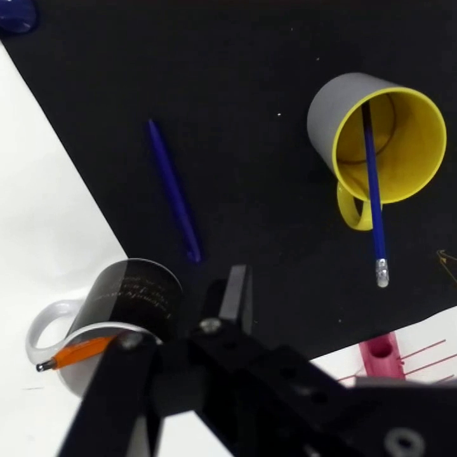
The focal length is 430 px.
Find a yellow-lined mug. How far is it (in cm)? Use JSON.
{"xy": [406, 116], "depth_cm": 35.2}
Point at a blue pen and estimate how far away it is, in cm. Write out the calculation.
Location: (178, 202)
Edge pixels: (149, 119), (198, 262)
Apparent span = sqrt((198 - 149)^2 + (262 - 119)^2) = 151 px
Physical span: about 13.8 cm
Distance = focal length * physical span / apparent span = 430 * 13.8 / 151 = 39.3 cm
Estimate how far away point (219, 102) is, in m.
0.363
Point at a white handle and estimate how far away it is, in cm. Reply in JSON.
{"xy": [65, 308], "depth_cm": 40.8}
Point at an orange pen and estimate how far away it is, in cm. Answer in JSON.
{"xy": [76, 353], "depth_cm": 33.5}
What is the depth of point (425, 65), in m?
0.373
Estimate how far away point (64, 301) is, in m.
0.410
